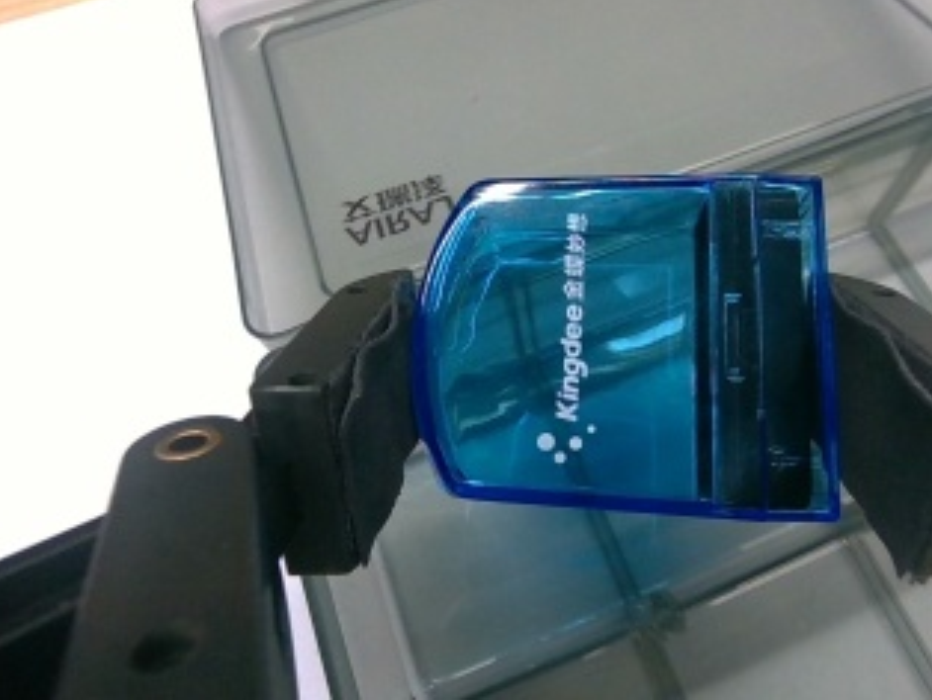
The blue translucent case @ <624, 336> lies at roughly four inches from the camera.
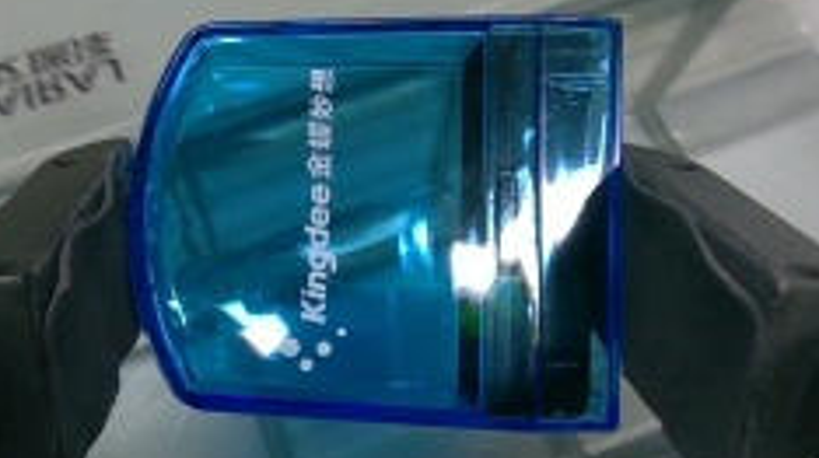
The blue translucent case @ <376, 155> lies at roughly four inches from the camera.
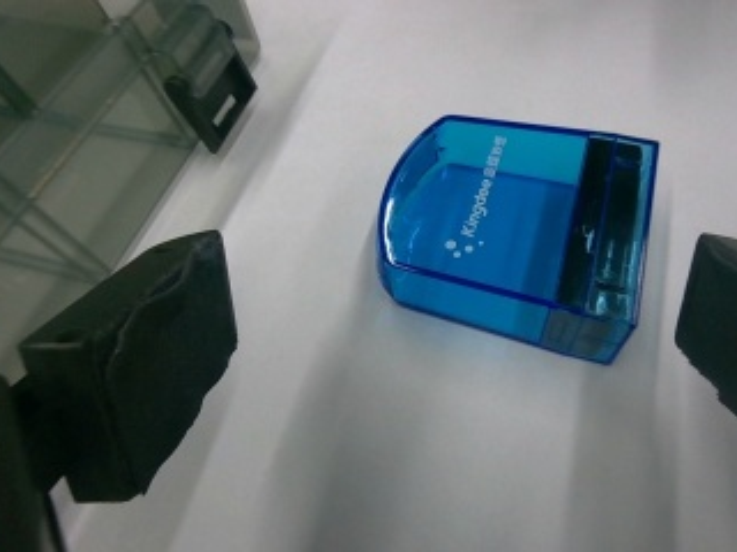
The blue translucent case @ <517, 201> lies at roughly five inches from the camera.
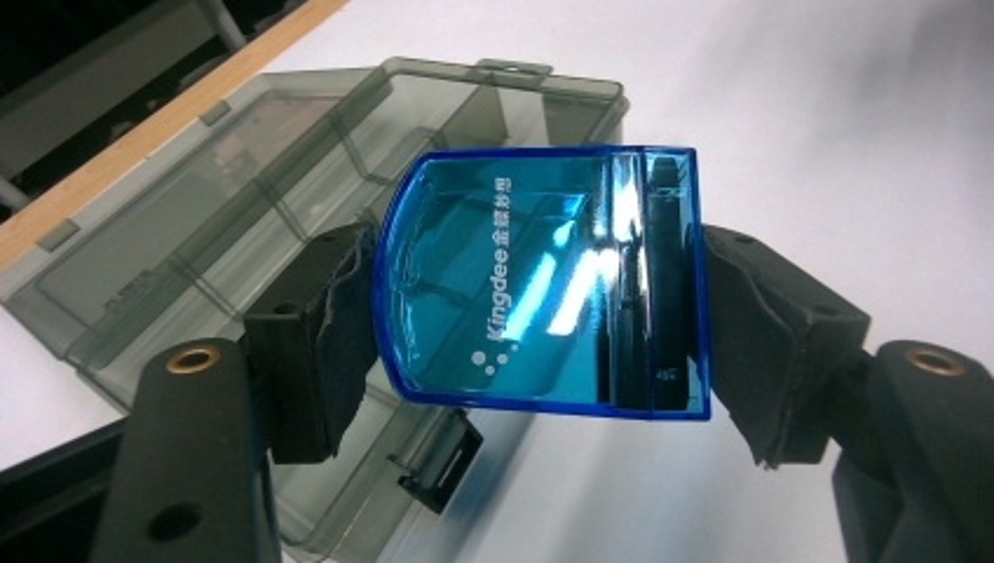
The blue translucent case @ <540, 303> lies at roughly four inches from the camera.
